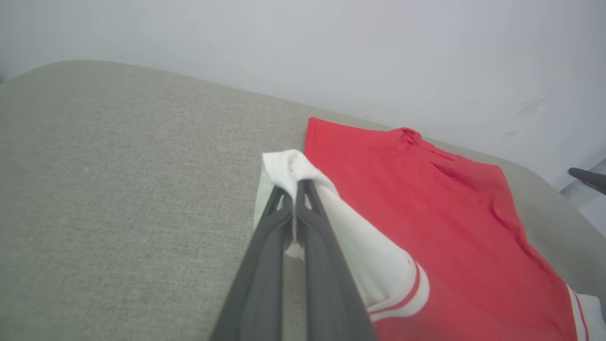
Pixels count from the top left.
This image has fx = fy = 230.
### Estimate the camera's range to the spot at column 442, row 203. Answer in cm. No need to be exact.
That's 32cm.

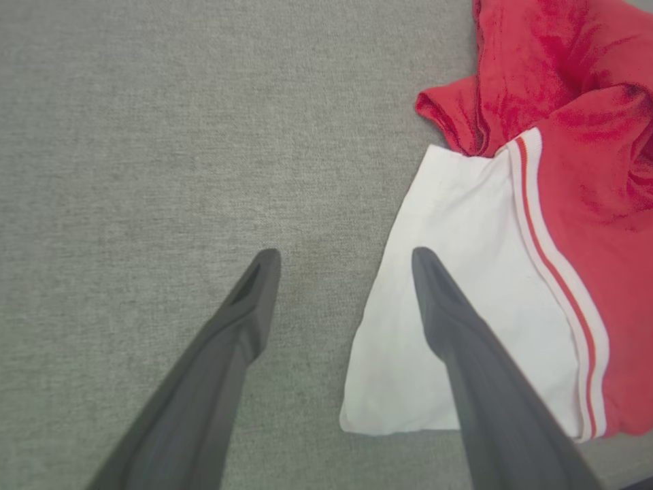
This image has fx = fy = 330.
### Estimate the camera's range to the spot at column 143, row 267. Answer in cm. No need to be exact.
That's 15cm.

